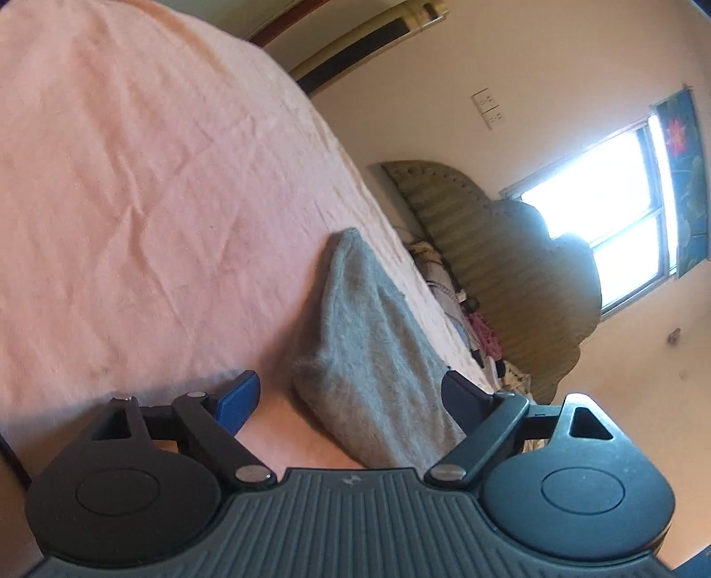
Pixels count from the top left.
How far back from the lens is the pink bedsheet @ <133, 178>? approximately 12 centimeters
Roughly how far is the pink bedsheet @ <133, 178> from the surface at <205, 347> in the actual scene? approximately 9 centimeters
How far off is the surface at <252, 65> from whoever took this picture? approximately 35 centimeters
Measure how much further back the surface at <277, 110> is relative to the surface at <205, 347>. approximately 22 centimeters
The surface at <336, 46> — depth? approximately 86 centimeters
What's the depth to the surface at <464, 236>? approximately 141 centimeters
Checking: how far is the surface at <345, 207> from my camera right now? approximately 41 centimeters
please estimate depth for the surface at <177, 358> approximately 11 centimeters
